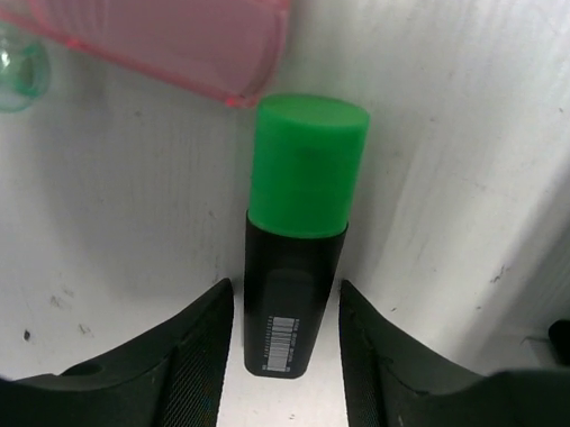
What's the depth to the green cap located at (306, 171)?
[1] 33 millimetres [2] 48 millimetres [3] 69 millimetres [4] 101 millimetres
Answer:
[4] 101 millimetres
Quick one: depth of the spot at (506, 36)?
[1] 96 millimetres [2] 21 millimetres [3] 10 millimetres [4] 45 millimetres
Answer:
[1] 96 millimetres
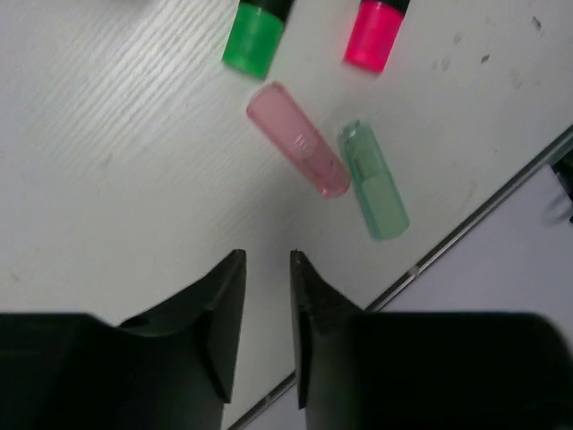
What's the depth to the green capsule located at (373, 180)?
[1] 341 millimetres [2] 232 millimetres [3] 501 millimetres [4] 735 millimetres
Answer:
[2] 232 millimetres
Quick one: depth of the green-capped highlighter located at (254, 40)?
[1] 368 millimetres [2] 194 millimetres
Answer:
[2] 194 millimetres
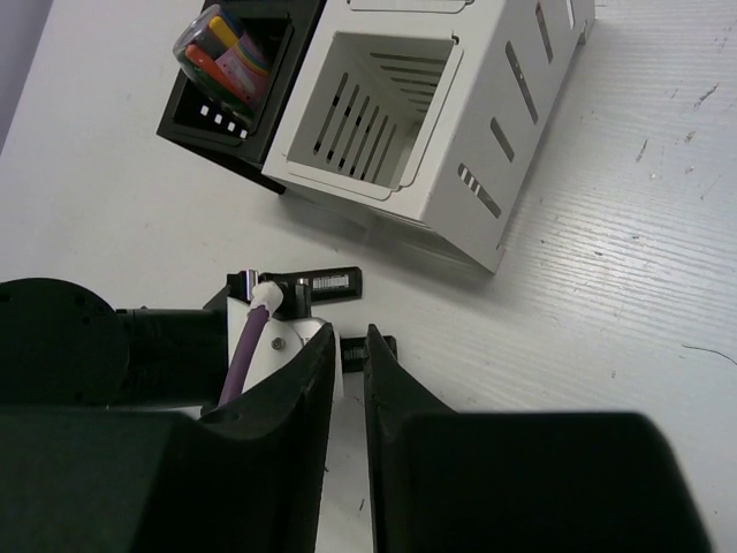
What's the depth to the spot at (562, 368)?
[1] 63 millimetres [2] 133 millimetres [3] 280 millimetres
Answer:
[3] 280 millimetres
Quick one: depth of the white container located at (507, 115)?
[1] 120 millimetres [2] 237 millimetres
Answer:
[2] 237 millimetres
